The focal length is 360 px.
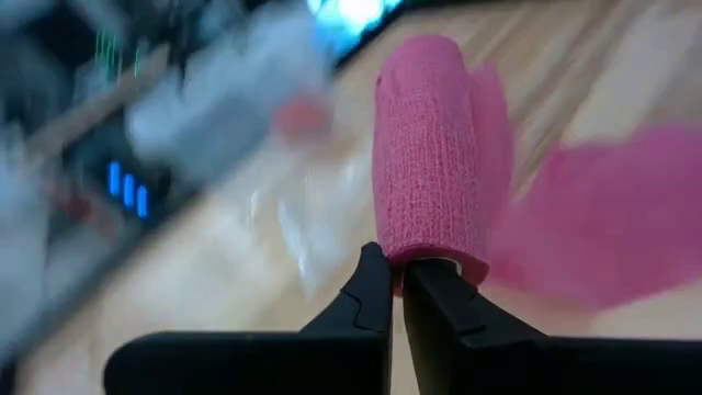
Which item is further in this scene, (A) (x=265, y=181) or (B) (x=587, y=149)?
(A) (x=265, y=181)

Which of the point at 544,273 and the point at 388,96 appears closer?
the point at 388,96

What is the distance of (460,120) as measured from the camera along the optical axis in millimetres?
116

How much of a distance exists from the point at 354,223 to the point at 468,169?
0.270 m

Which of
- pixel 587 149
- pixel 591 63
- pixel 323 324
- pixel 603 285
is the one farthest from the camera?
pixel 591 63

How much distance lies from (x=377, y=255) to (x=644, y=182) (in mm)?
270

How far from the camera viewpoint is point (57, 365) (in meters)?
0.441

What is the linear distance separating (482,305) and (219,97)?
1.530 ft

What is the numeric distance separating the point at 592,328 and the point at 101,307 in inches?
22.78

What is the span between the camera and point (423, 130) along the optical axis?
11.1 cm

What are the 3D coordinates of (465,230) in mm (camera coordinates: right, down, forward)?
(30, 8, 95)

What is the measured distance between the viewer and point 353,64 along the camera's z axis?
69.9cm

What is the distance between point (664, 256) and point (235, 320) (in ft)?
1.166

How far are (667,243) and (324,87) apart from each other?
40.2 centimetres

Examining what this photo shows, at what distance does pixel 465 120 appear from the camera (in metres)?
0.118

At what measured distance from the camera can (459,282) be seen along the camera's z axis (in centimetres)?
7.6

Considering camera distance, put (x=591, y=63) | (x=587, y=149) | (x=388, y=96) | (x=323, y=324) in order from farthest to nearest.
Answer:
(x=591, y=63) → (x=587, y=149) → (x=388, y=96) → (x=323, y=324)

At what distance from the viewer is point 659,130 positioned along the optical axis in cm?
28.6

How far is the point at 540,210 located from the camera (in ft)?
0.938

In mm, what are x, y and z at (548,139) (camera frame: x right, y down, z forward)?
(185, -58, 333)

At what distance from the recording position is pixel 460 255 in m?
0.092

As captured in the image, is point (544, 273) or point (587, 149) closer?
point (544, 273)

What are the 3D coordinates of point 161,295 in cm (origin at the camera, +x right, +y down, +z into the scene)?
(-24.4, 12.0, 44.5)
